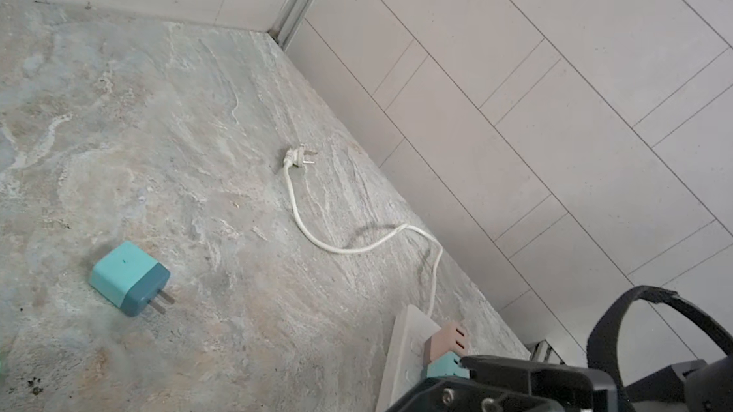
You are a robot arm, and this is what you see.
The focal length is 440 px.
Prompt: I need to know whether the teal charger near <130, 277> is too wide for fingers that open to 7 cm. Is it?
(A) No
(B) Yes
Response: (A)

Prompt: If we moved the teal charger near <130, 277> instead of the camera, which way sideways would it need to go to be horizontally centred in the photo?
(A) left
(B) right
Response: (B)

